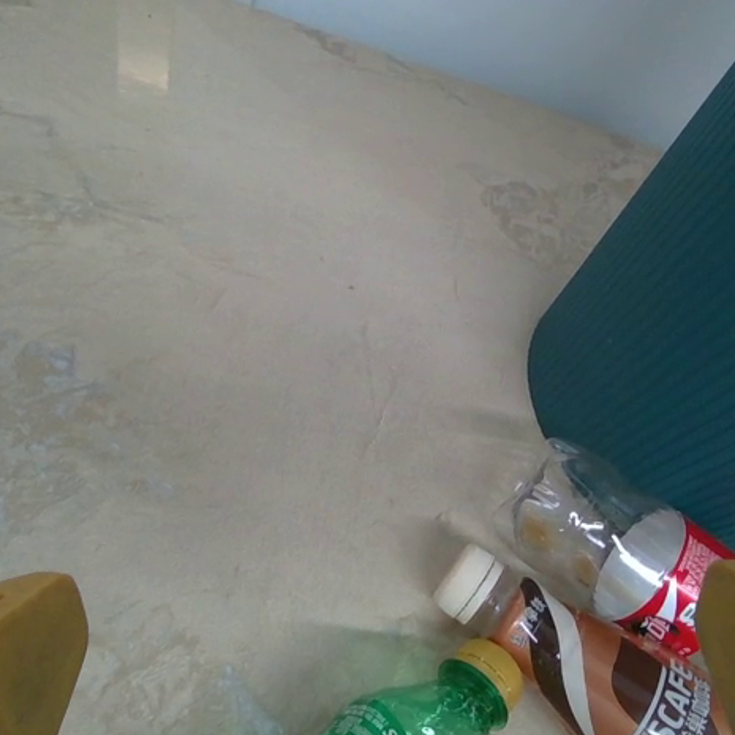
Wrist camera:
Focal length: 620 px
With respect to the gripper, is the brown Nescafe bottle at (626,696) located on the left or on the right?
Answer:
right
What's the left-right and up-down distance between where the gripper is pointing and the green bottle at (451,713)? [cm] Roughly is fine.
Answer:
2 right / 14 down
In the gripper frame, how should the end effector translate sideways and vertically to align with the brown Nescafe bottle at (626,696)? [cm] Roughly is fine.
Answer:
9 right / 15 down
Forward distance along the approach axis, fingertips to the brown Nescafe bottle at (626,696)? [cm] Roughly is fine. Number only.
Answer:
9
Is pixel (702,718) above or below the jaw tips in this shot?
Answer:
below
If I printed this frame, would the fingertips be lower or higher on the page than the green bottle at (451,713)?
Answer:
higher
